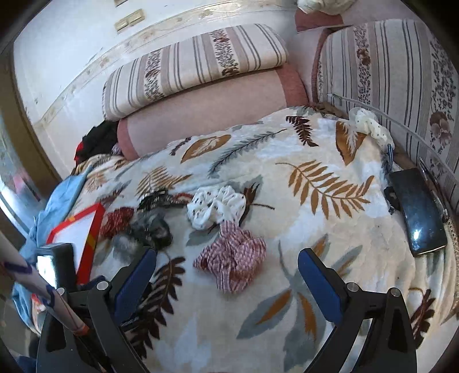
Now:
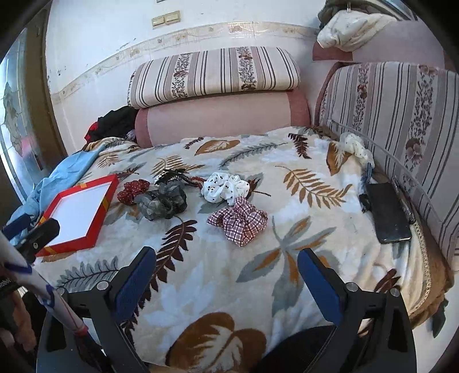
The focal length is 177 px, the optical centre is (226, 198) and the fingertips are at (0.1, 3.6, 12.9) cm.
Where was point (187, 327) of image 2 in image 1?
out of view
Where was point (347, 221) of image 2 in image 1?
[374, 233]
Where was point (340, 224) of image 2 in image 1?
[365, 240]
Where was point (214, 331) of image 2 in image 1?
out of view
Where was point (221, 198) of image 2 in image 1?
[211, 222]
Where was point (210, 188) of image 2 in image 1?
[195, 211]
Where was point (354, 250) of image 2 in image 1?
[386, 276]
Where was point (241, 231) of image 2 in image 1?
[228, 279]
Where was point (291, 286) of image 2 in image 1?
[307, 338]
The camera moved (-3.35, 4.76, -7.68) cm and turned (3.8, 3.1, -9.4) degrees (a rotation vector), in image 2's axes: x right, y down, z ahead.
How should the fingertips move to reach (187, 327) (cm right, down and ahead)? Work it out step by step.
Match in image 1: out of view, so can't triangulate
Depth ≈ 16.4 cm
Right of the camera ≈ -4.6 cm
Down from the camera ≈ 15.3 cm
From the fingertips = (right, down, depth) - fingertips = (-4.6, 15.3, 16.4) - (0.1, 3.6, 12.9) = (-4.7, 11.7, 3.5) cm
Is that point where the fingertips would close? no
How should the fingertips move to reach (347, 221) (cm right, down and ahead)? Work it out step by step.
Match in image 1: (374, 233)
Lens distortion: too large to triangulate
Depth ≈ 24.9 cm
Right of the camera ≈ 20.7 cm
Down from the camera ≈ 4.0 cm
From the fingertips = (right, down, depth) - fingertips = (20.7, 4.0, 24.9) - (0.1, 3.6, 12.9) = (20.6, 0.4, 12.0) cm
Is that point where the fingertips would close? no
